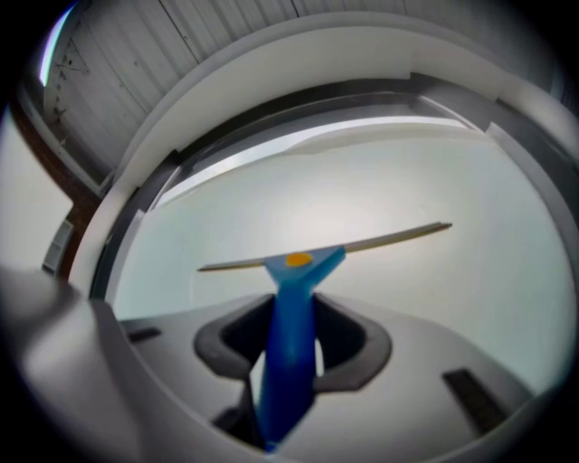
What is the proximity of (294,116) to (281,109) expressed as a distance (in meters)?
0.08

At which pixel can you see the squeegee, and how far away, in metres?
(294,307), 0.093 metres

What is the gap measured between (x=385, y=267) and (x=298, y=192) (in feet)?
0.54

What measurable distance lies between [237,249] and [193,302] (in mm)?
119

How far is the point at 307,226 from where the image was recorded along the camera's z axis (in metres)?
0.18

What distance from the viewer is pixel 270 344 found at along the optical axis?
8.0 cm

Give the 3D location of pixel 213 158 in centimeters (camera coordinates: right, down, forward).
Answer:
(-50.7, -44.7, 75.7)

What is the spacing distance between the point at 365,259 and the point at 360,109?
79.0 cm

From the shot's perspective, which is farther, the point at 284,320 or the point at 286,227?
the point at 286,227

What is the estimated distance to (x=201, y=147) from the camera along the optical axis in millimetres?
757

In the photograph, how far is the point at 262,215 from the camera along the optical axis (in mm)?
219

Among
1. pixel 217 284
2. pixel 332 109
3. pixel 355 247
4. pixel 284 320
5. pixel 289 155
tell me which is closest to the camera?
pixel 284 320

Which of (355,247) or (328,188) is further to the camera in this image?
(328,188)

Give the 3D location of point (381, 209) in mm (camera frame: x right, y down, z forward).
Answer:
(116, -24, 158)

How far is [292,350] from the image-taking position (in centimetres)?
7.5

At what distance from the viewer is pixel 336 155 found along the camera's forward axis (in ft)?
0.79

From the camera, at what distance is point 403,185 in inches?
6.43

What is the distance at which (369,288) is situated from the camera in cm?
12.0
